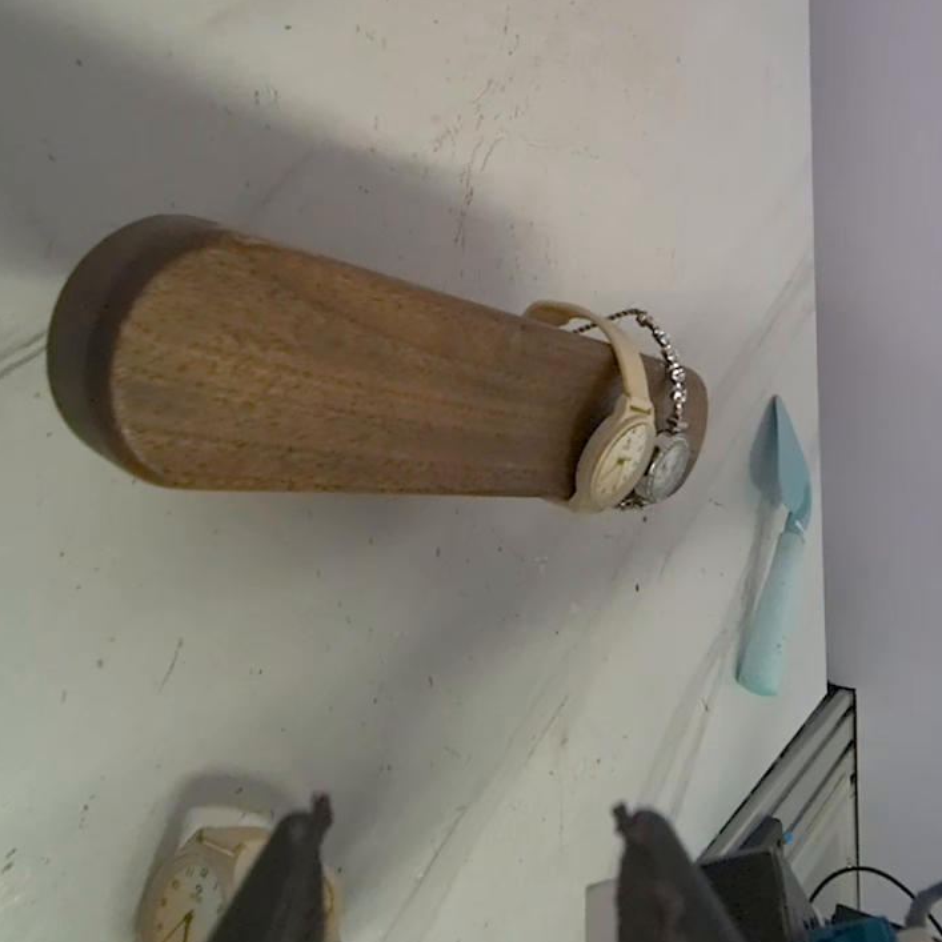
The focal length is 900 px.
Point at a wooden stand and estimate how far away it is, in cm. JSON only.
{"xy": [252, 368], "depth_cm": 17.7}
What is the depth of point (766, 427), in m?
0.650
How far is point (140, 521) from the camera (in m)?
0.252
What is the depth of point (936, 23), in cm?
74.3
